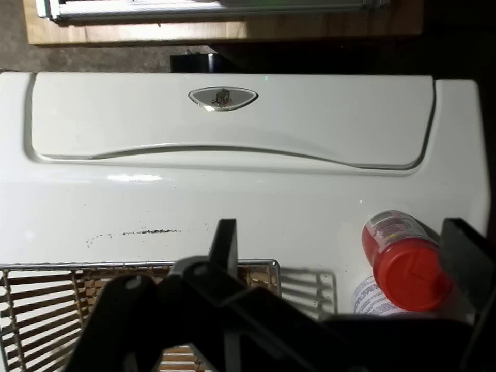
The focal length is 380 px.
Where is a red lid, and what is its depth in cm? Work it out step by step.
Location: (414, 283)
Edge pixels: (396, 242), (427, 311)
Size in pixels = √((427 - 396)² + (311 - 242)²) = 76 px
Physical size ≈ 7.2 cm
Depth = focal length · physical size / size in pixels = 380 · 7.2 / 76 = 36.0 cm
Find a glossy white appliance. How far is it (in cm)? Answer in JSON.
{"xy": [120, 158], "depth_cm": 52.1}
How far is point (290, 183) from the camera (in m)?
0.50
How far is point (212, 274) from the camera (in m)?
0.11
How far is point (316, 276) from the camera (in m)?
0.52
